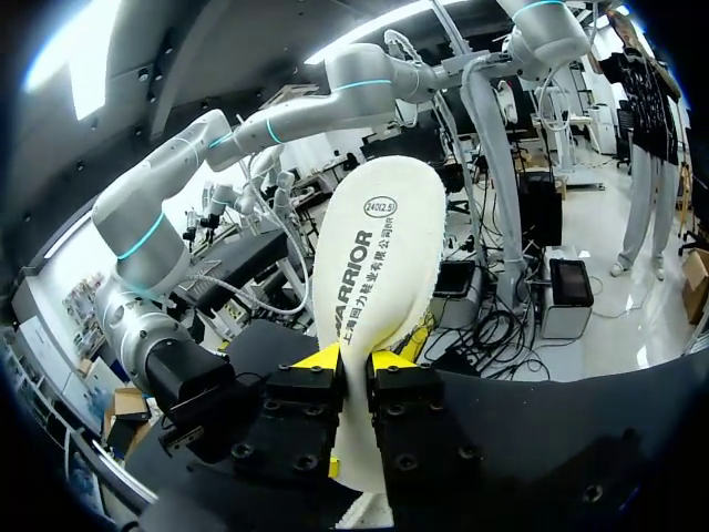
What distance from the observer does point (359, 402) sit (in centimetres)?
9.6

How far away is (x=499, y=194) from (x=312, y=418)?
88.9 cm

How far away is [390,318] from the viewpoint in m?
0.102

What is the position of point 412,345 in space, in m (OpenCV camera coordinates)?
(0.299, 0.454, 1.174)

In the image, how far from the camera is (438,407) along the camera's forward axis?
0.213 ft

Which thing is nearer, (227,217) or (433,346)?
(433,346)

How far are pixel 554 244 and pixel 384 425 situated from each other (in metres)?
1.468

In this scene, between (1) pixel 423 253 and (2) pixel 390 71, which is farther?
(2) pixel 390 71

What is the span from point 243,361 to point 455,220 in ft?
7.525

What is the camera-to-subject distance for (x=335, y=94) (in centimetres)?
37.1

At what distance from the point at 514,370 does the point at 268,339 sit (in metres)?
0.931

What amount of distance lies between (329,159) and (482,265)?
6.066 meters

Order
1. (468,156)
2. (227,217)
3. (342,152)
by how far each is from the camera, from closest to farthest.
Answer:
(468,156), (227,217), (342,152)

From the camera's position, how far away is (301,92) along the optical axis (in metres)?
3.920

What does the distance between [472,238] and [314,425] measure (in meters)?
1.215

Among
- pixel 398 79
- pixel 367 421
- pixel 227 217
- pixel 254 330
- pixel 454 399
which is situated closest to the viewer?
pixel 367 421

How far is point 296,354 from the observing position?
40.8 centimetres

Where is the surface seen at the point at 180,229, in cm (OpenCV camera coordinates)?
(-326.6, -56.3, 340.3)

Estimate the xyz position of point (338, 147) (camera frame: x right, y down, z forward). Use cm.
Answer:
(-54.2, -331.2, 632.9)

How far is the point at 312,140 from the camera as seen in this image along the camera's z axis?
226.26 inches

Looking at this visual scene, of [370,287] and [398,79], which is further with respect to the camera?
[398,79]

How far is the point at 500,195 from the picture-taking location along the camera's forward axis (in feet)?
2.339

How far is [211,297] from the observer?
39.47 inches
